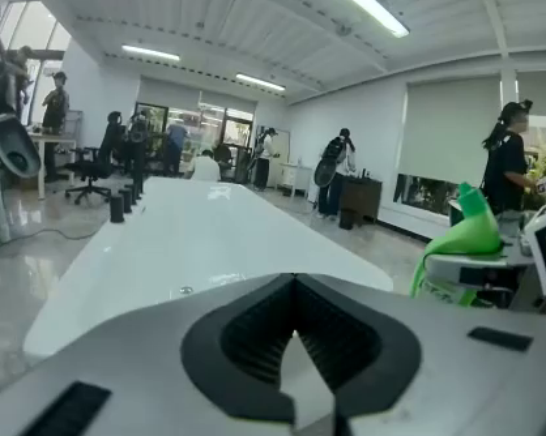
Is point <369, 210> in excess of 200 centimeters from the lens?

Yep.

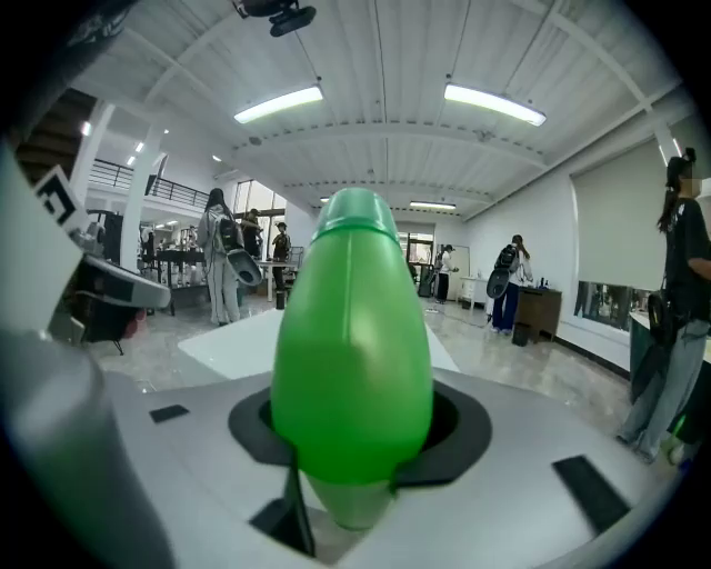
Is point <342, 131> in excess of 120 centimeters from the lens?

Yep.

